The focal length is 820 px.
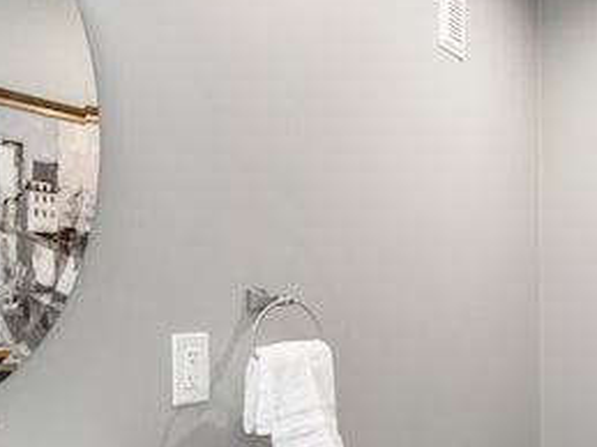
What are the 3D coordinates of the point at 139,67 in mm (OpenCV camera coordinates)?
(-263, -260, 1479)

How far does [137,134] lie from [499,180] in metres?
1.45

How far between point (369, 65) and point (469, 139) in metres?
0.53

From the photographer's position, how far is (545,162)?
2849 mm

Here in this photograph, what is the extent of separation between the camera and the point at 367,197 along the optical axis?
2.00 meters

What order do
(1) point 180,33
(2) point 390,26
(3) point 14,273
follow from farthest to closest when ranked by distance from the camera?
1. (2) point 390,26
2. (1) point 180,33
3. (3) point 14,273

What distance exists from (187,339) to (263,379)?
0.51ft

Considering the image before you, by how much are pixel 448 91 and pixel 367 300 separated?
728 millimetres

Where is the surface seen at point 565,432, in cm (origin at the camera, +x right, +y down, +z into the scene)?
(94, 73, 271)

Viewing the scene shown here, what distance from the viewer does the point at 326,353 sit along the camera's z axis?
1.65 m

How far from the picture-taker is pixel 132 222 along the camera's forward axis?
144cm

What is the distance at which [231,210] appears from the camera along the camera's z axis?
1634mm

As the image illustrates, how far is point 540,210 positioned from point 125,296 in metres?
1.83

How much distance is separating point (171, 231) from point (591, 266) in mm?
1717

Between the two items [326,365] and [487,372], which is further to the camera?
[487,372]

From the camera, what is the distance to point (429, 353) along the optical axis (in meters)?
2.18

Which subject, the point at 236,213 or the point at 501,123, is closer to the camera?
the point at 236,213

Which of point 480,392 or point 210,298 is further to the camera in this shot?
point 480,392

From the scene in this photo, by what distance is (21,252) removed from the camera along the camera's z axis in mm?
1284

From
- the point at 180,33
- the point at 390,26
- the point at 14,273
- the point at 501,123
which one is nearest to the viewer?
the point at 14,273

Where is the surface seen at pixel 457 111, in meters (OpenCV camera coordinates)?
(0.47, -0.32, 2.38)

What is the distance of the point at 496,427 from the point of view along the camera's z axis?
249 cm

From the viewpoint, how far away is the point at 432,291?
2212 mm
